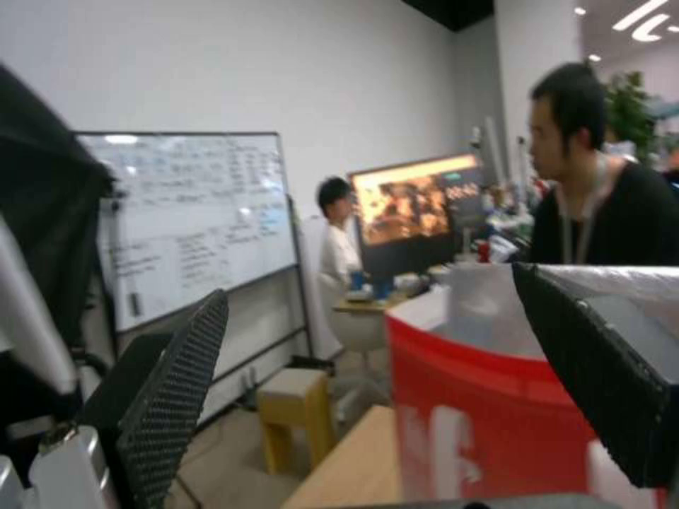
(1) Let me know the depth of the surface at [121, 297]. Measure in centimetres. A rough figure will do. Spell it out.
Solution: two hundred centimetres
(2) What's the camera's distance to the surface at [342, 254], in centimetres? A rough figure will do. Spell it out.
Solution: two hundred thirty-four centimetres
(3) Give the depth of the surface at [281, 68] relative to the camera. Measure in centimetres. A rough figure will do. Spell it out.
Solution: three hundred eleven centimetres
